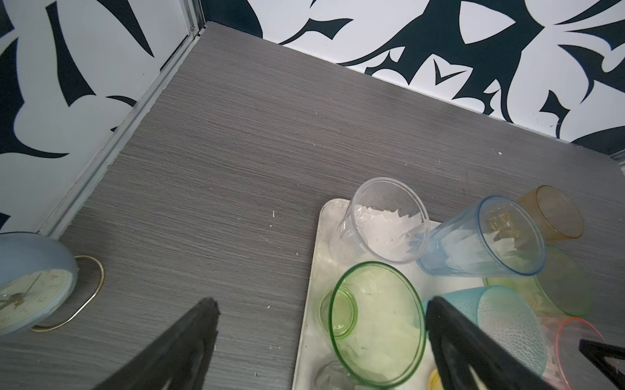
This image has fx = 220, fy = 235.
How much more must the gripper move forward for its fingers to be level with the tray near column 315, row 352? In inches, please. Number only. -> 3.6
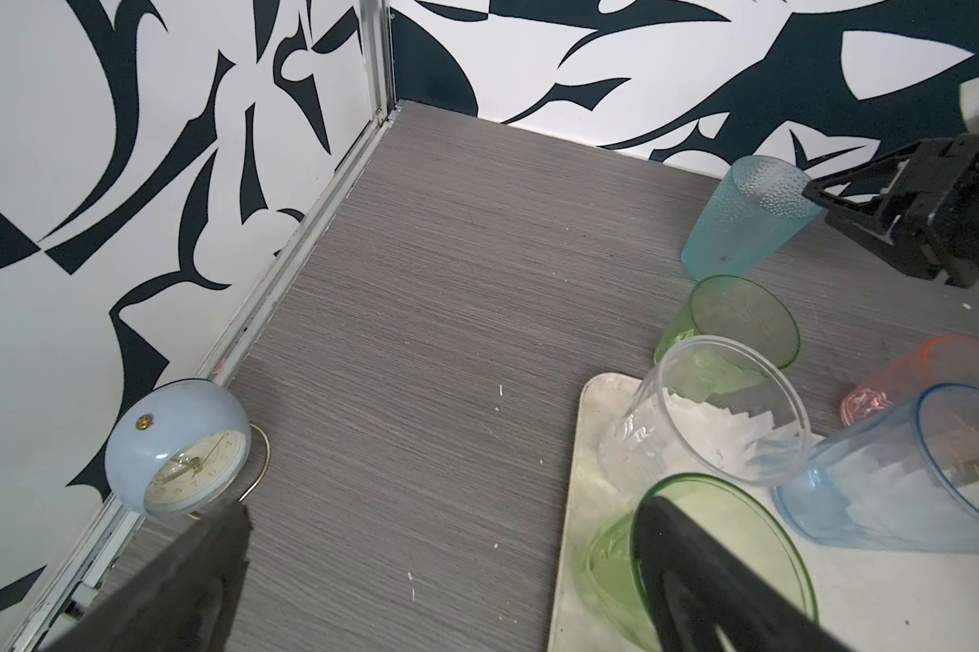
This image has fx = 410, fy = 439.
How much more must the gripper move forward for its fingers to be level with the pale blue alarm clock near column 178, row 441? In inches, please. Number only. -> 5.3
